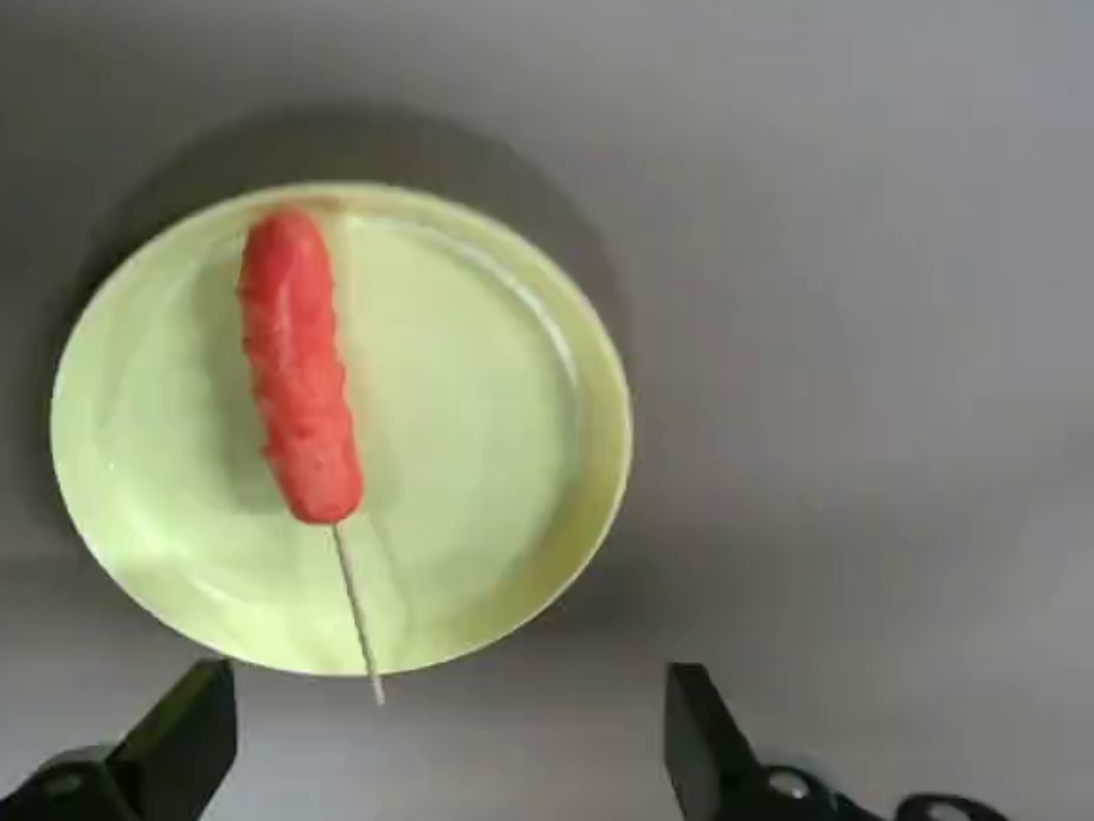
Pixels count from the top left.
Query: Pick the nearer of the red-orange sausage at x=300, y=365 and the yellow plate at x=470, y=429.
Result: the red-orange sausage
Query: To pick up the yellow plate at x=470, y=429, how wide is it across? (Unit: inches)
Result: 7.4 inches
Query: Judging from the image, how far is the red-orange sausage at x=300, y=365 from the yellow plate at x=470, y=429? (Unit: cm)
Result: 7.0 centimeters
